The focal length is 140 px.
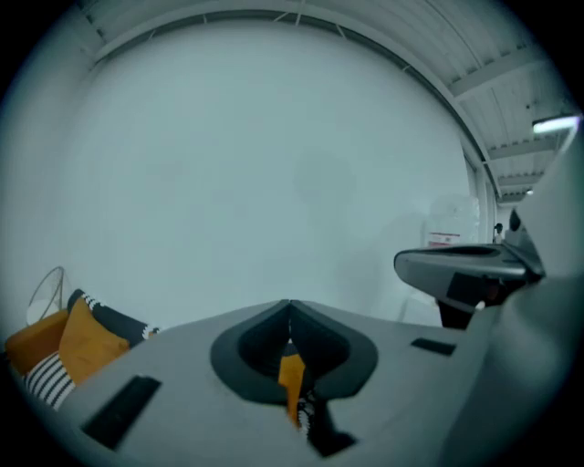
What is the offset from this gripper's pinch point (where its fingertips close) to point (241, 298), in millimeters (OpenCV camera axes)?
(-173, 159, 300)

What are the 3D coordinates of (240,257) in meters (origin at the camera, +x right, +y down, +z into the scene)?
(-0.160, 0.074, 0.408)

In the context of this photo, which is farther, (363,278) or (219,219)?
(363,278)

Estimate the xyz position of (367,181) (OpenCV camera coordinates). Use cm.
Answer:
(28.8, -20.0, 47.1)

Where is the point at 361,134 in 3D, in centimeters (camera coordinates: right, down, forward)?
(28.9, -41.3, 46.2)

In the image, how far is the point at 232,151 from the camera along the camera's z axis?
0.39 meters

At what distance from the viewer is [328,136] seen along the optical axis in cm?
44.2

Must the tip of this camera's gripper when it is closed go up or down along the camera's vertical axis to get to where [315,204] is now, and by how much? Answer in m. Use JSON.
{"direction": "up", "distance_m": 0.150}

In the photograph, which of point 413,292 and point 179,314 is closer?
point 179,314

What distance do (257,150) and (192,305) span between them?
56.1 cm

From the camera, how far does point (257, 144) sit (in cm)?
39.9

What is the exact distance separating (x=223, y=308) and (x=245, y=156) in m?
0.51

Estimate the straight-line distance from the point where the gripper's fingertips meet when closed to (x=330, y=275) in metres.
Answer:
0.39

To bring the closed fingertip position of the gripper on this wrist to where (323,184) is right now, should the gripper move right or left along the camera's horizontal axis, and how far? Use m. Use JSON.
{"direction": "right", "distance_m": 0.099}

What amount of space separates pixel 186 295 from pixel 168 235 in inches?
8.22

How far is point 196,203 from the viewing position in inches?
14.80

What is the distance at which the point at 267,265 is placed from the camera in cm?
42.6

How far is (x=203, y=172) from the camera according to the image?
0.37 meters

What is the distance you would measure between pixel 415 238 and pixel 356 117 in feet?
2.02

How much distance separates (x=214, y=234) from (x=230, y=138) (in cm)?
32.4

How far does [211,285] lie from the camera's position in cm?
38.9

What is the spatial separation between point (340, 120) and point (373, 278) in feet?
2.16

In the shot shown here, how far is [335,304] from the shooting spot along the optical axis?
477 millimetres

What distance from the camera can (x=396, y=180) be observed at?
0.49m

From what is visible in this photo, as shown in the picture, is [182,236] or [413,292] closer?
[182,236]
